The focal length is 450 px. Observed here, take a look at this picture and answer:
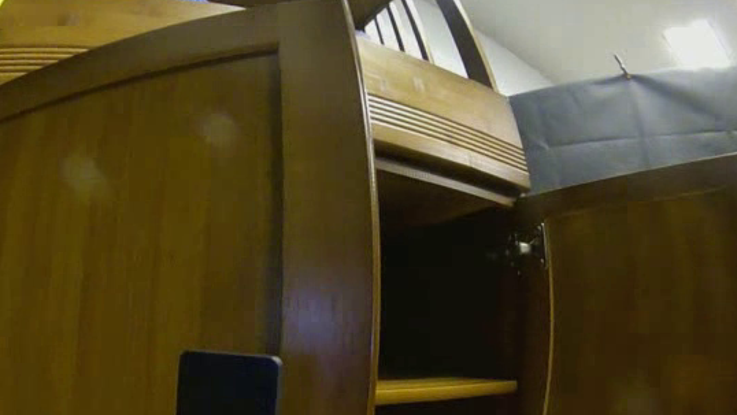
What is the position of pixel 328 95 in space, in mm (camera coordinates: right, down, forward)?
(-13, -50, 169)

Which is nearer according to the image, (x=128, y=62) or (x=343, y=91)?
(x=343, y=91)

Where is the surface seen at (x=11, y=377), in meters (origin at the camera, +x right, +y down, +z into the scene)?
(-0.164, 0.086, 0.140)

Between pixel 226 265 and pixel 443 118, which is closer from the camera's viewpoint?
pixel 226 265

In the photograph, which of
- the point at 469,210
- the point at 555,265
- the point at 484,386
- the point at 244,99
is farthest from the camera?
the point at 469,210

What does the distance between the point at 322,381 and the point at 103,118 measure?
16.8 cm

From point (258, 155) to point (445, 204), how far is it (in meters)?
0.380

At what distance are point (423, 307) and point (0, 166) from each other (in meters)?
0.570

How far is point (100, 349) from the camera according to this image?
0.141 metres

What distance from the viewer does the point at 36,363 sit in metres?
0.141

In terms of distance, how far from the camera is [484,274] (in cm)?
54.5

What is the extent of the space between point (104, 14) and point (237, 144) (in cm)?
27.8

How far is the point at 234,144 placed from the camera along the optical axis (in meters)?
0.171

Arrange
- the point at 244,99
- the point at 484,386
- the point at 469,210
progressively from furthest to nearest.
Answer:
the point at 469,210 > the point at 484,386 > the point at 244,99

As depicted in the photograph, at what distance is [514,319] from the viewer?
1.587 ft

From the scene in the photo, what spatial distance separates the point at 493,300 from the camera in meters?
0.521

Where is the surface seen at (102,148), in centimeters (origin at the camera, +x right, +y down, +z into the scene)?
(-11.8, -3.7, 17.5)

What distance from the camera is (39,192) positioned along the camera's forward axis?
0.559 feet

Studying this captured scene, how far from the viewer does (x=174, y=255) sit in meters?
0.155

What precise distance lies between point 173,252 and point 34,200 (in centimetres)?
9.0

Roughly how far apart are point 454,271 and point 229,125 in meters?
0.475

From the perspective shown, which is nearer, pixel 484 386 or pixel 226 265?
pixel 226 265

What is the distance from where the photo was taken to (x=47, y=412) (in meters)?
0.132
